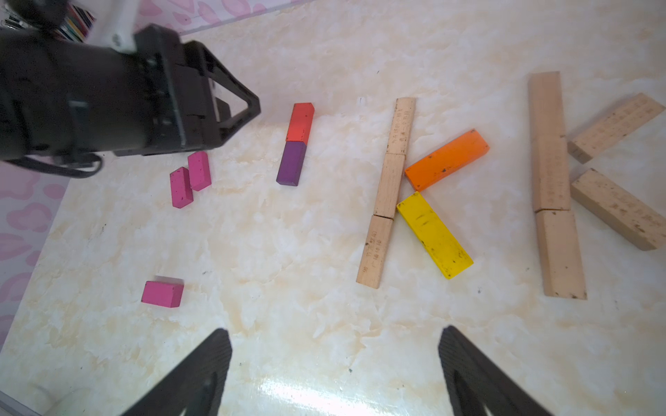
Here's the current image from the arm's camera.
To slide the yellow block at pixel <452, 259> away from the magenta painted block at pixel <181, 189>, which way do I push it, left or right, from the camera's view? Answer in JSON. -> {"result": "right"}
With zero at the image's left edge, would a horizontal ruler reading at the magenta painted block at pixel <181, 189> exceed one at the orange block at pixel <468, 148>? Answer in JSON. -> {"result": "no"}
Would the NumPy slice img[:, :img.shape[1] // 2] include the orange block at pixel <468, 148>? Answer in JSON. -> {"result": "no"}
